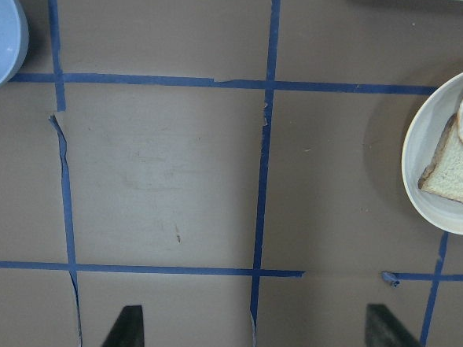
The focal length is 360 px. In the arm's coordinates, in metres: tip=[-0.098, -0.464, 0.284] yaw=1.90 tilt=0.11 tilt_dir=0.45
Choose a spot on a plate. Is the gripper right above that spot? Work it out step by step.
Plate: at (452, 216)
Where the gripper would land: (231, 178)
Offset right in the image ≈ 0.271 m
Offset up in the image ≈ -0.051 m
Image right, in the arm's axes = (cos(yaw), sin(yaw)) = (cos(1.90), sin(1.90)) = (-0.323, 0.946)
Image up, in the arm's axes = (-sin(yaw), cos(yaw)) = (-0.946, -0.323)
Move = offset right · image right + offset up · image up = 0.271 · (-0.323, 0.946) + (-0.051) · (-0.946, -0.323) = (-0.039, 0.273) m
Goal = tip + move = (-0.098, -0.464) + (-0.039, 0.273) = (-0.137, -0.191) m
Distance to move = √((-0.039)² + 0.273²) = 0.276 m
Lined up (within 0.02 m)? 0.276 ≥ 0.02, so no
